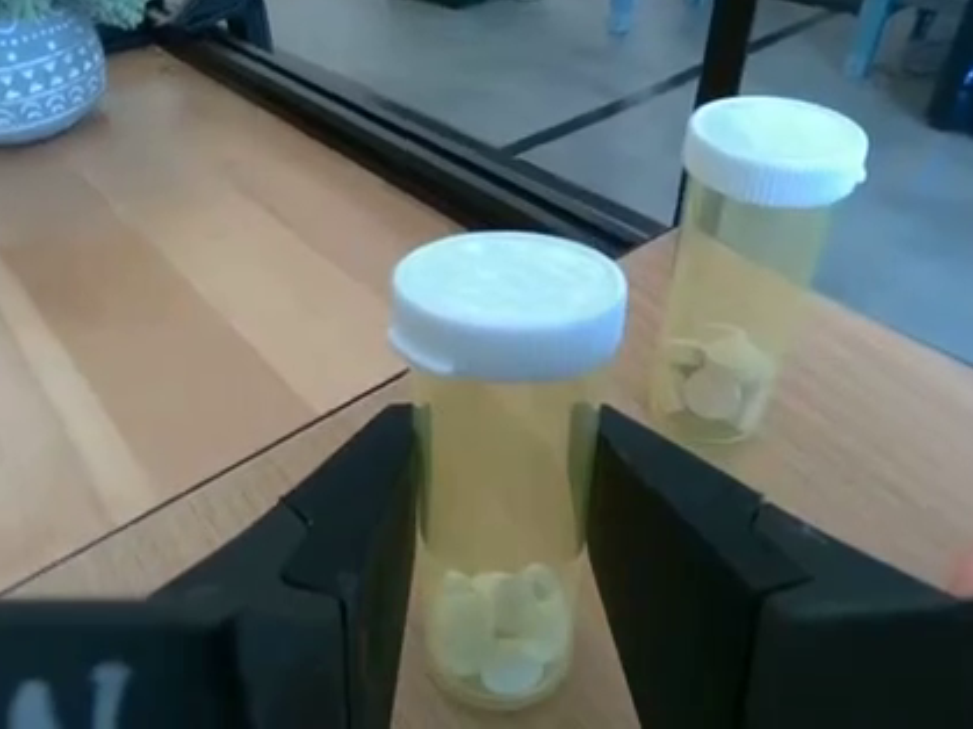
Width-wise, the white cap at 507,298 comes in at 0.024 metres.
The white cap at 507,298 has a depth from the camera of 0.078 metres.
